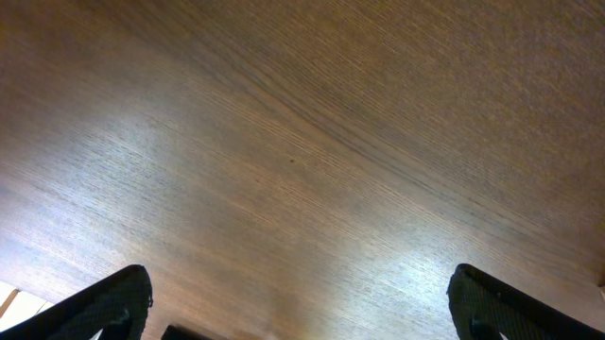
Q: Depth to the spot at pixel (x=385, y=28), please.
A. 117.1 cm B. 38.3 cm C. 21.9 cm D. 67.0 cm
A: C
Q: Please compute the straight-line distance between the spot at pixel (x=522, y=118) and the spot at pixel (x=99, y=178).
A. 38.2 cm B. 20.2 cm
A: A
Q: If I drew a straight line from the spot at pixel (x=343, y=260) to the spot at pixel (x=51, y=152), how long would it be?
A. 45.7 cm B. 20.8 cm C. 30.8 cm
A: C
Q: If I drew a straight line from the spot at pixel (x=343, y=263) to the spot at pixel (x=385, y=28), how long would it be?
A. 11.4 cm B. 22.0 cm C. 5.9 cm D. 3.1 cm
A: B
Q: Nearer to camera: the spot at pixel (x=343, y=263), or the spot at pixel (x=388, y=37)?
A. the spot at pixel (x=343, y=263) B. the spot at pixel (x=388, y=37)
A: B
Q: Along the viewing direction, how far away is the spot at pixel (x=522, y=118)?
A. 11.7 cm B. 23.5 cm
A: B
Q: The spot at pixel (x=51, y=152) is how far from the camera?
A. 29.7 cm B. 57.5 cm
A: A
